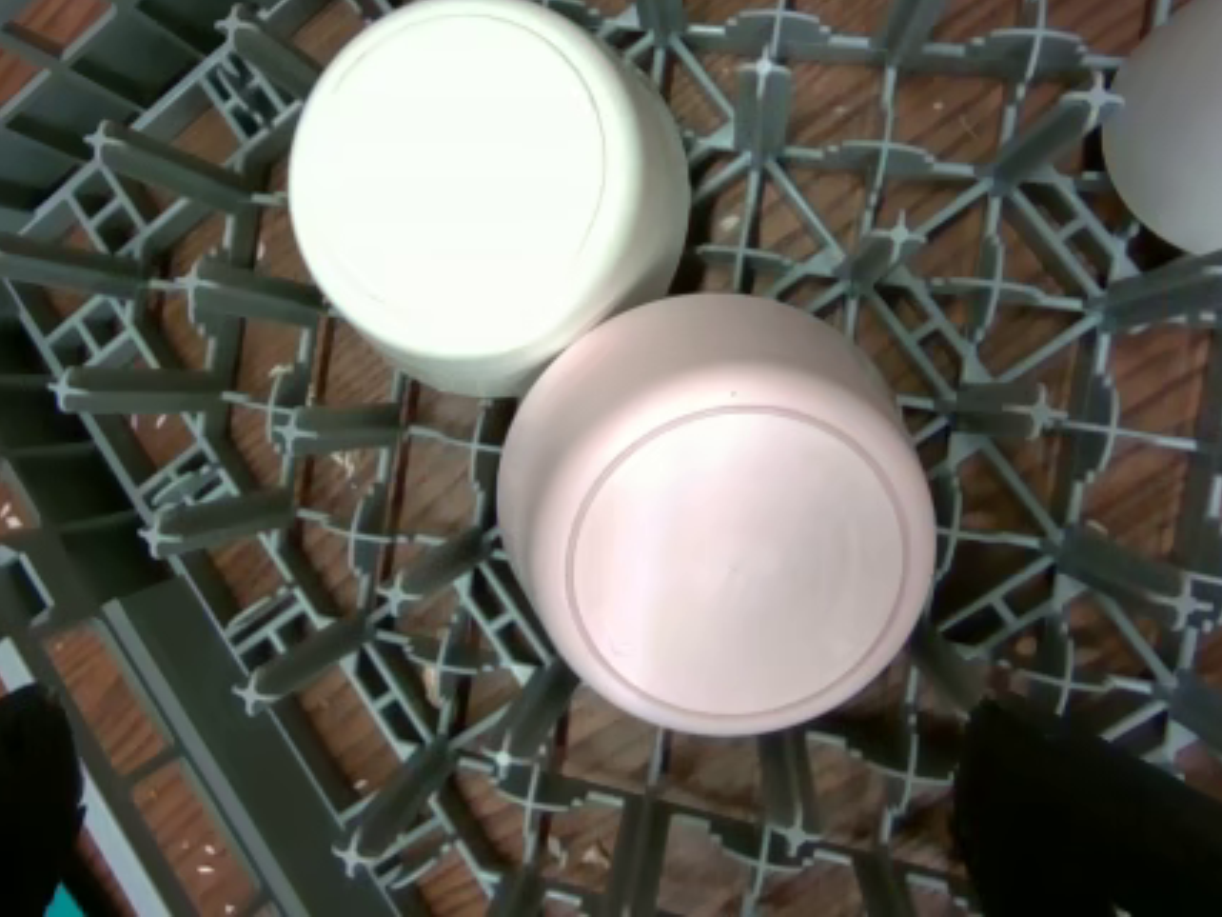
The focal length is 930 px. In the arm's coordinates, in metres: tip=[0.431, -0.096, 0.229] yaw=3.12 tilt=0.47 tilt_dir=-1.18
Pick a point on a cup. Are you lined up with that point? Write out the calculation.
Cup: at (715, 512)
Where the gripper would land: (625, 546)
Offset right in the image ≈ 0.021 m
Offset up in the image ≈ 0.009 m
Image right, in the arm's axes = (cos(yaw), sin(yaw)) = (cos(3.12), sin(3.12)) = (-1.000, 0.022)
Image up, in the arm's axes = (-sin(yaw), cos(yaw)) = (-0.022, -1.000)
Move = offset right × image right + offset up × image up = 0.021 × (-1.000, 0.022) + 0.009 × (-0.022, -1.000) = (-0.021, -0.009) m
New position = tip + move = (0.431, -0.096) + (-0.021, -0.009) = (0.410, -0.105) m
Length of the move = √((-0.021)² + (-0.009)²) = 0.023 m
Lined up (within 0.02 m)? 0.023 ≥ 0.02, so no
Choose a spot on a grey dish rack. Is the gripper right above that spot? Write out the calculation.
Grey dish rack: at (38, 264)
Where the gripper would land: (625, 546)
Offset right in the image ≈ -0.190 m
Offset up in the image ≈ 0.079 m
Image right, in the arm's axes = (cos(yaw), sin(yaw)) = (cos(3.12), sin(3.12)) = (-1.000, 0.022)
Image up, in the arm's axes = (-sin(yaw), cos(yaw)) = (-0.022, -1.000)
Move = offset right × image right + offset up × image up = -0.190 × (-1.000, 0.022) + 0.079 × (-0.022, -1.000) = (0.188, -0.083) m
New position = tip + move = (0.431, -0.096) + (0.188, -0.083) = (0.619, -0.179) m
Length of the move = √(0.188² + (-0.083)²) = 0.206 m
Lined up (within 0.02 m)? 0.206 ≥ 0.02, so no
